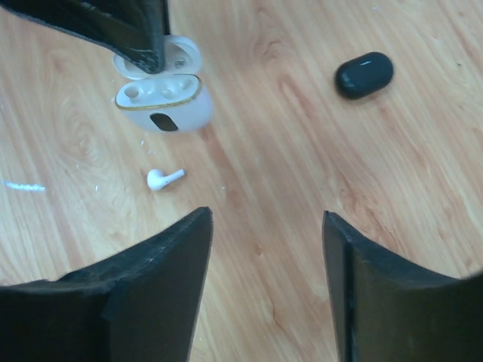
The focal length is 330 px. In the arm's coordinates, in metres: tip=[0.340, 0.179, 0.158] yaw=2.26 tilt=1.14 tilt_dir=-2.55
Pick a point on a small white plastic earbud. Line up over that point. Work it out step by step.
Small white plastic earbud: at (158, 180)
Where the gripper would land: (240, 240)
Offset right in the picture ≈ -0.071 m
Offset up in the picture ≈ 0.048 m
Picture right, in the arm's axes = (cos(yaw), sin(yaw)) = (cos(2.26), sin(2.26)) = (-0.636, 0.772)
Picture up, in the arm's axes = (-sin(yaw), cos(yaw)) = (-0.772, -0.636)
Move = offset right × picture right + offset up × picture up = -0.071 × (-0.636, 0.772) + 0.048 × (-0.772, -0.636) = (0.008, -0.085) m
New position = tip + move = (0.340, 0.179) + (0.008, -0.085) = (0.348, 0.094) m
Distance to move = √(0.008² + (-0.085)²) = 0.085 m
Lined up before moving (within 0.02 m)? 0.085 ≥ 0.02, so no
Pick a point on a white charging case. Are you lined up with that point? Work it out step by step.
White charging case: at (165, 102)
Where the gripper would land: (240, 240)
Offset right in the picture ≈ -0.052 m
Offset up in the picture ≈ 0.065 m
Picture right, in the arm's axes = (cos(yaw), sin(yaw)) = (cos(2.26), sin(2.26)) = (-0.636, 0.772)
Picture up, in the arm's axes = (-sin(yaw), cos(yaw)) = (-0.772, -0.636)
Move = offset right × picture right + offset up × picture up = -0.052 × (-0.636, 0.772) + 0.065 × (-0.772, -0.636) = (-0.017, -0.081) m
New position = tip + move = (0.340, 0.179) + (-0.017, -0.081) = (0.323, 0.098) m
Distance to move = √((-0.017)² + (-0.081)²) = 0.083 m
Lined up (within 0.02 m)? 0.083 ≥ 0.02, so no
